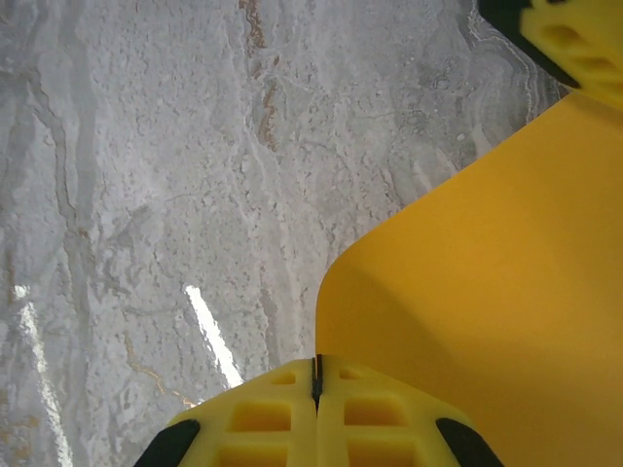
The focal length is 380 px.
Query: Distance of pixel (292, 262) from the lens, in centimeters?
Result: Around 14.4cm
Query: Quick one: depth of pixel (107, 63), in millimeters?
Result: Around 200mm
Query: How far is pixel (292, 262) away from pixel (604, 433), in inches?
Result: Around 4.2in
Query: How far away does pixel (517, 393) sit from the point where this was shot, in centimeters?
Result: Around 11.1cm
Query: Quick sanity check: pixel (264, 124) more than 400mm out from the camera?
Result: No
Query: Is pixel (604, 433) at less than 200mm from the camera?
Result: Yes
